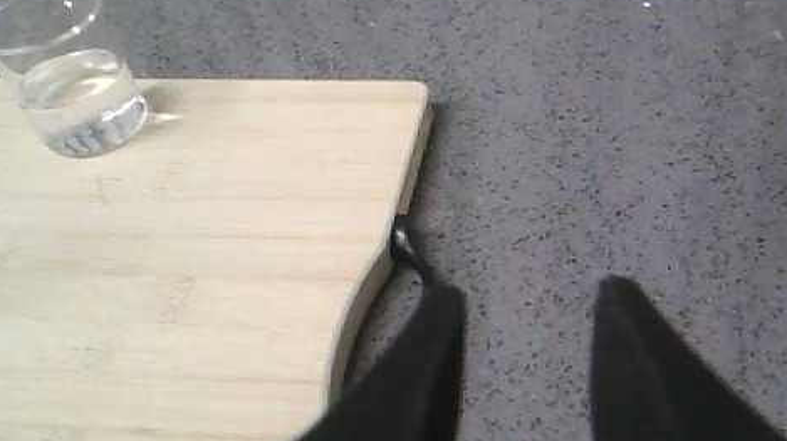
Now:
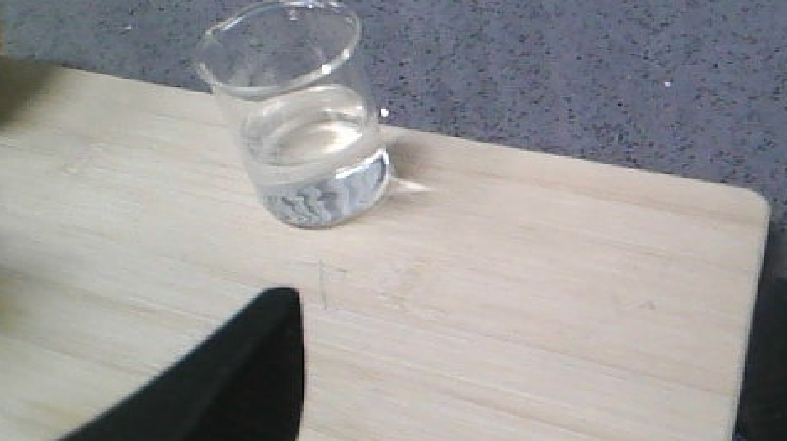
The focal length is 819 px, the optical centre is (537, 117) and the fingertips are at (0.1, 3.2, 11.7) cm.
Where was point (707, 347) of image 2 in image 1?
[379, 177]
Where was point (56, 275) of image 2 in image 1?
out of view
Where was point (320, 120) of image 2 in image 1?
[82, 76]
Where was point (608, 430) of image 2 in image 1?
[312, 234]
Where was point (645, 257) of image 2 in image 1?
[340, 133]
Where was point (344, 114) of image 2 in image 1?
[101, 69]
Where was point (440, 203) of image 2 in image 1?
[189, 125]
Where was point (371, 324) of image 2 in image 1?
[141, 207]
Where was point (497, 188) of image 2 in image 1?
[232, 108]
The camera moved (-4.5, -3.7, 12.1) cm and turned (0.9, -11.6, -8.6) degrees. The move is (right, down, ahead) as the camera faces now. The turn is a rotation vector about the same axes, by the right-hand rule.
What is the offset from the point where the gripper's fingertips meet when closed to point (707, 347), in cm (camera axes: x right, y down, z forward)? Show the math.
Match in image 1: (379, 177)
Lens distortion: small
With the camera's turn undone = (379, 177) rotated by (-0.9, 11.6, 8.6) degrees = (538, 177)
Shift in y = 177 − 347 = -170 px
Pixels from centre = 177 − 117 = 60 px
Depth = (focal length × move down − pixels from centre × move ahead) ÷ shift = (819 × (-3.7) − 60 × 12.1) ÷ (-170) = (-3030.3 − 726) ÷ (-170) = -3756.3 ÷ (-170) = 22.1 cm
Right of the camera = (x − centre x) × depth ÷ focal length = (707 − 537) × 22.1 ÷ 819 = 4.6 cm
Down from the camera = (y − centre y) × depth ÷ focal length = (347 − 117) × 22.1 ÷ 819 = 6.2 cm
Offset = (right, down, depth) − fingertips = (4.6, 6.2, 22.1) − (0.1, 3.2, 11.7) = (4.5, 3.0, 10.4) cm
If I closed now, would that point be between the fingertips? no
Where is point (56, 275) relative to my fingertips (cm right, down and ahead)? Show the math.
Match in image 1: out of view, so can't triangulate
Depth ≈ 26.2 cm
Right of the camera ≈ -15.2 cm
Down from the camera ≈ 5.0 cm
Offset = (right, down, depth) − fingertips = (-15.2, 5.0, 26.2) − (0.1, 3.2, 11.7) = (-15.3, 1.8, 14.5) cm
If I closed now, would that point be between the fingertips? no
